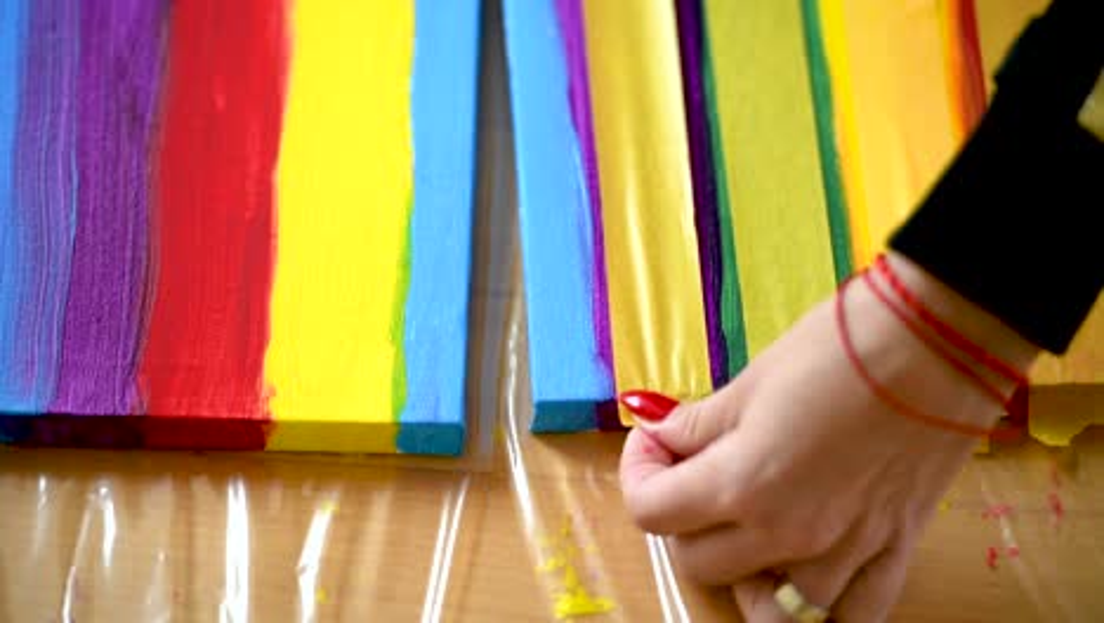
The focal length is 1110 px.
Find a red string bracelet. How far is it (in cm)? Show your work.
Location: (883, 390)
Edges: (836, 322), (987, 437)
Span in the image = √((987 − 836)² + (437 − 322)²) = 190 px
True span ≈ 6.0 cm
Distance from the camera = focal length × true span / span in the image = 1110 × 6.0 / 190 = 35.1 cm
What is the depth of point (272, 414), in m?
0.492
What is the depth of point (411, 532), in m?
0.487
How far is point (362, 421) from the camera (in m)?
0.487
